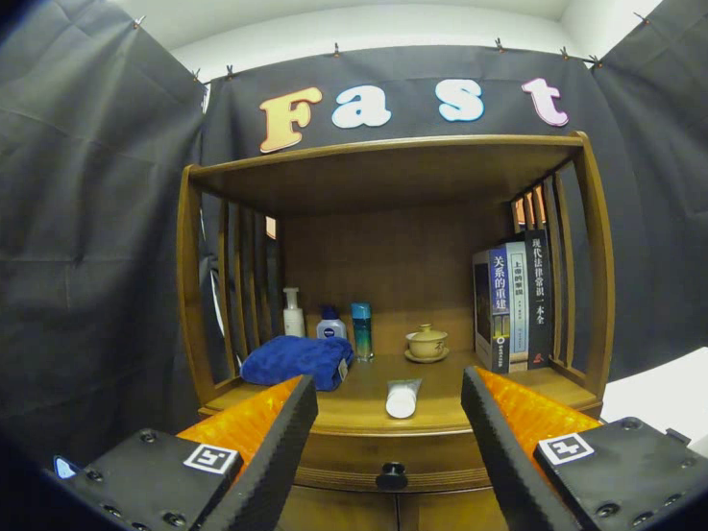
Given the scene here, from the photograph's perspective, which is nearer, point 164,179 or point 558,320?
point 558,320

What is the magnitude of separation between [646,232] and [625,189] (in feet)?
0.83

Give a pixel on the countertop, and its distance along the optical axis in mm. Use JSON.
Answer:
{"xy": [435, 392], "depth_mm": 460}

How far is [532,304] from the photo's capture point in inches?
18.67

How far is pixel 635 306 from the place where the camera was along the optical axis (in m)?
0.93

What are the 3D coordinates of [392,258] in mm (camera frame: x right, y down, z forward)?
(89, -18, 727)

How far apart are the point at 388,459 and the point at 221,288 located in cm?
40.5

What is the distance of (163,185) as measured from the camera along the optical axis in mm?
1095

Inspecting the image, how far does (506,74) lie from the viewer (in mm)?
1160

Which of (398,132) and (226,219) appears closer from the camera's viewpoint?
(226,219)

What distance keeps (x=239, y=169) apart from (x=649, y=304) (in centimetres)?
157.7

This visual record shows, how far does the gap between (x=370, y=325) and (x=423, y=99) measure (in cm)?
115.6

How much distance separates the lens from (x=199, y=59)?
149.2cm

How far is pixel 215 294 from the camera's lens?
123.5cm

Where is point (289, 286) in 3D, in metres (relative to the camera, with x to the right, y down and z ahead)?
(-0.160, 0.061, 0.768)

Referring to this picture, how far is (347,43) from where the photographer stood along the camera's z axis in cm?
136.5

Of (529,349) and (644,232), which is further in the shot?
(644,232)

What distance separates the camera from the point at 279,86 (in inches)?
52.38
